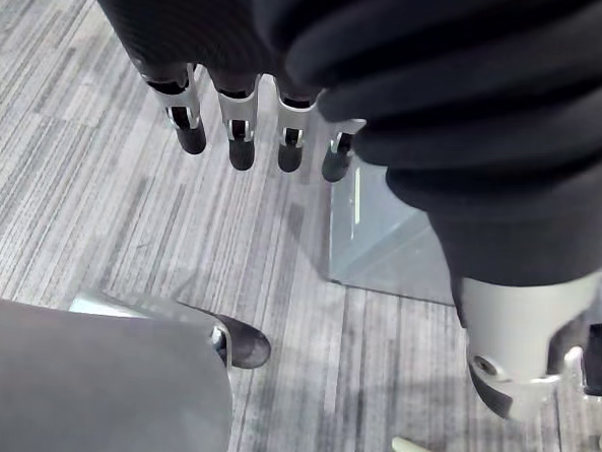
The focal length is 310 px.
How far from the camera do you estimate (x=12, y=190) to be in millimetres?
540

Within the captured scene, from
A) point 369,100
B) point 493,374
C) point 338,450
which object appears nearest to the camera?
point 369,100

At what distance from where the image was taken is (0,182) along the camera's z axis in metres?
0.54

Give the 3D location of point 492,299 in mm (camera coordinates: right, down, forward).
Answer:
(52, 20, 84)

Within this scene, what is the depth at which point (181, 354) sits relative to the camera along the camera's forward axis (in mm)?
151

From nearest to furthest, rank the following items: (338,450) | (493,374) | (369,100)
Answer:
(369,100)
(493,374)
(338,450)

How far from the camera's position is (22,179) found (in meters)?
0.55

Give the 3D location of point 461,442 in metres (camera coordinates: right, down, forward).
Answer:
(0.266, 0.359, 0.503)

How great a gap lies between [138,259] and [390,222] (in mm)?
422

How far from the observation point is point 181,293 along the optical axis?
0.52m

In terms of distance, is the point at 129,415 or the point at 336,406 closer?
the point at 129,415

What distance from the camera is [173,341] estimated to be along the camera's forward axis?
15.3 cm

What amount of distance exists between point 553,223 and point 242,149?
130mm

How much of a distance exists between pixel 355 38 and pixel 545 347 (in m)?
0.10

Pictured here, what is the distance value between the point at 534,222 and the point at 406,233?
32.5cm

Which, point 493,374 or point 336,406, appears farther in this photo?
point 336,406

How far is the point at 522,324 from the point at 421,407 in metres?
0.53

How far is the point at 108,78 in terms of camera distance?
67.2cm

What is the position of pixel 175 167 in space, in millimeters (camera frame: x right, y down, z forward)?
(-249, -116, 613)

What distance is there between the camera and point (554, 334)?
0.289ft

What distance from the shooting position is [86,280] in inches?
19.71

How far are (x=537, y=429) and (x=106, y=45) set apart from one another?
3.833 ft

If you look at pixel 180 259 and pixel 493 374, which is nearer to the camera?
pixel 493 374
